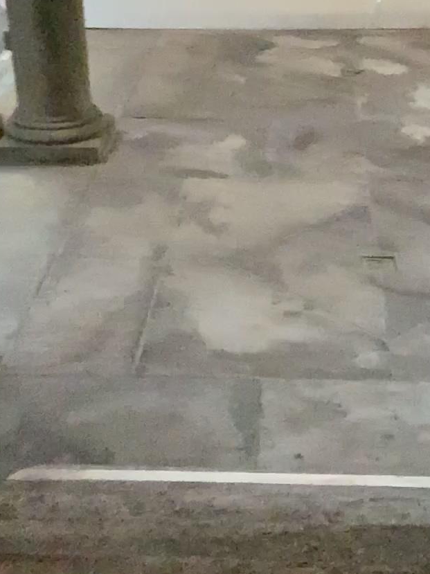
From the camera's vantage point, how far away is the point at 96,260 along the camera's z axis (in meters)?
4.99

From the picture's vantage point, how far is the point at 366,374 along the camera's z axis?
413cm

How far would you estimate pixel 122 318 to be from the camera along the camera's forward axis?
4.55 m

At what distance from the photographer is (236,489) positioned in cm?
320

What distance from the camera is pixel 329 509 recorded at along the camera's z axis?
294 cm

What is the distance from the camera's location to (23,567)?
92.1 inches

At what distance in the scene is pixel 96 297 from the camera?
4706 mm
